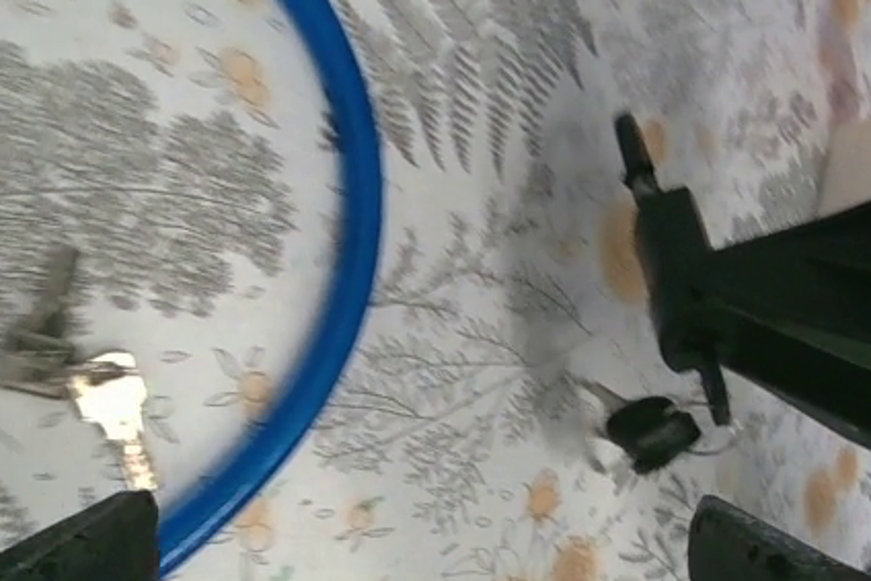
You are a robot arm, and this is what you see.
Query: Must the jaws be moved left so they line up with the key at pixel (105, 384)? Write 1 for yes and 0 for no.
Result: 1
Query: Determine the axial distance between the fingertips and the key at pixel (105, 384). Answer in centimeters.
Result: 7.5
